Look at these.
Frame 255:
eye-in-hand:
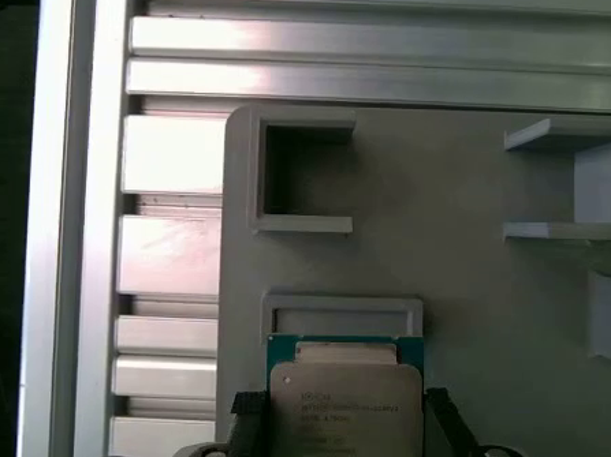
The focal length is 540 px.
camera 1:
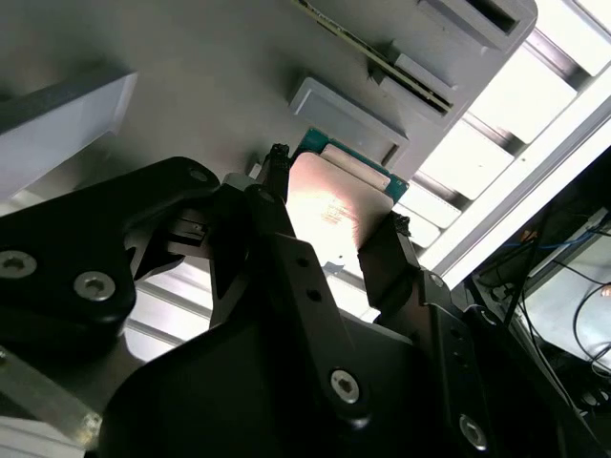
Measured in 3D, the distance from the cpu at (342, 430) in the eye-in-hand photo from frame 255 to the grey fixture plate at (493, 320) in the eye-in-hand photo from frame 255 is 86mm.
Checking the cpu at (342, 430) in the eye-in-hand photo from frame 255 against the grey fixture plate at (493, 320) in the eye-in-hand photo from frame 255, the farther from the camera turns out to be the grey fixture plate.
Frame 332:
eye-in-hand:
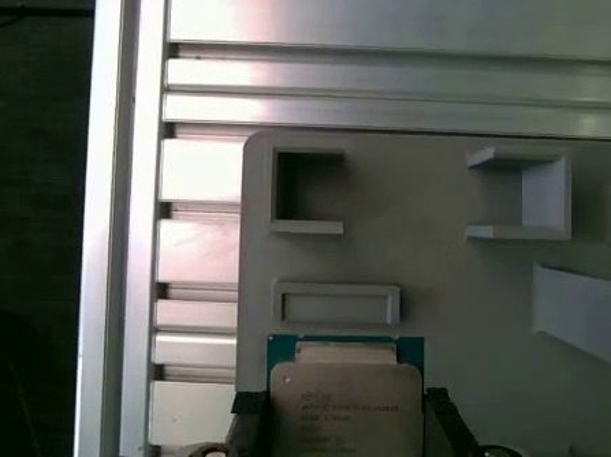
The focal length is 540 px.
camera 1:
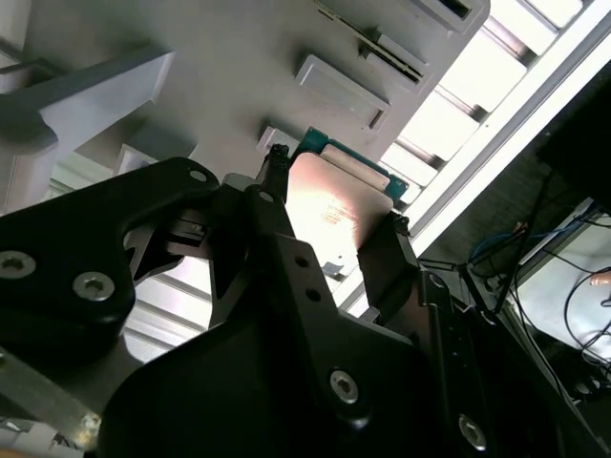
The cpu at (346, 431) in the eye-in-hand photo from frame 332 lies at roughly 152mm from the camera.
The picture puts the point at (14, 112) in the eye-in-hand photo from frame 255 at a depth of 1077mm.
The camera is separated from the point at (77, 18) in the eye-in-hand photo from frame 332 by 1122mm.
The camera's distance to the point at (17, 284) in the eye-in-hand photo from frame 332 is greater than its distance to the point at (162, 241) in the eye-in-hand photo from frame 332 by 856mm.
